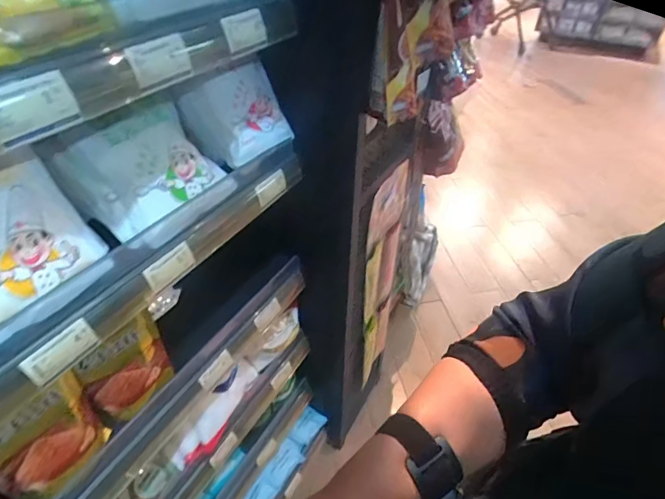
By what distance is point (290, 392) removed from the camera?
107.9 centimetres

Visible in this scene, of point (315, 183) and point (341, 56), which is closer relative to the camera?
point (341, 56)

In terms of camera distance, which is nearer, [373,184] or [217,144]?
[217,144]

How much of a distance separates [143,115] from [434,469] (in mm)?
494

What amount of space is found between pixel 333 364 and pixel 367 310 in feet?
0.780

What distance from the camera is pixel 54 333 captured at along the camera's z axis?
16.94 inches

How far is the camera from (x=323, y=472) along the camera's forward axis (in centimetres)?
130.9

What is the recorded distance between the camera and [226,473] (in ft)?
2.993

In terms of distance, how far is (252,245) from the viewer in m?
0.948

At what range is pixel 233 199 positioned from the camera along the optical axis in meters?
0.586

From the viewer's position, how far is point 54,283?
40.9cm

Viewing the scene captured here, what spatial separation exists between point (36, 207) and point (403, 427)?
391 mm

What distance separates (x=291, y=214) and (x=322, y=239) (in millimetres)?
99

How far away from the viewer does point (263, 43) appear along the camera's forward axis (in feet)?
1.695

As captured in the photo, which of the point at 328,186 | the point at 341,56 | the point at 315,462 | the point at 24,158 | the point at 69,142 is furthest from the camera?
the point at 315,462

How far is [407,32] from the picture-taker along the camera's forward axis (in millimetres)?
553

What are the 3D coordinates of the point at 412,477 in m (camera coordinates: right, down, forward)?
(0.053, 0.150, 0.275)

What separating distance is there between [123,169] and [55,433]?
0.328 m

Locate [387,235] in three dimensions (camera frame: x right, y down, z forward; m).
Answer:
(0.127, -0.033, 0.965)

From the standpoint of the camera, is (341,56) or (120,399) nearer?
(120,399)

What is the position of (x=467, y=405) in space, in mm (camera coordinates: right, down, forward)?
(99, 114, 305)

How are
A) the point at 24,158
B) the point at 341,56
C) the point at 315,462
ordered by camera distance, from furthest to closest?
the point at 315,462, the point at 341,56, the point at 24,158

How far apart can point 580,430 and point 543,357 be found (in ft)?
0.221
